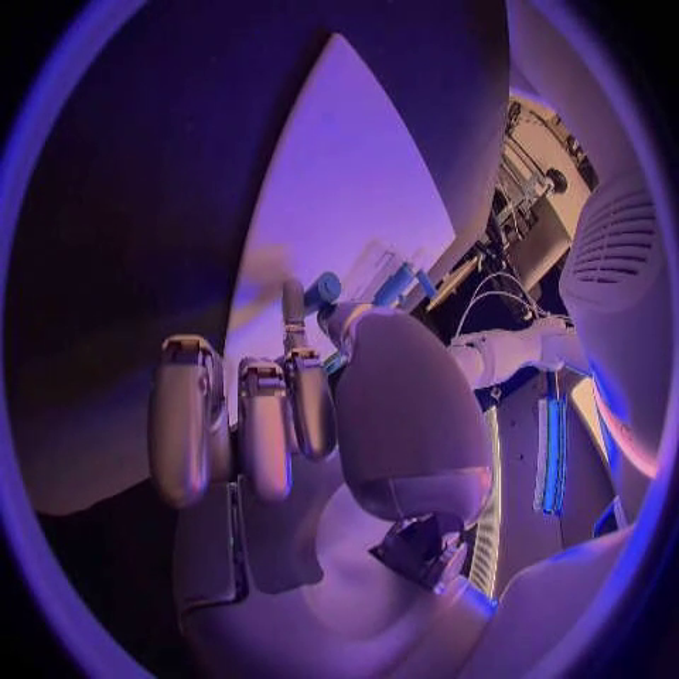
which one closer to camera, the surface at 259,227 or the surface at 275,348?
the surface at 259,227

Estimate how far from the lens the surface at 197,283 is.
81 mm

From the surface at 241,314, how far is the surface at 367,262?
112 mm

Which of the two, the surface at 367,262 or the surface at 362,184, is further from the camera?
the surface at 367,262

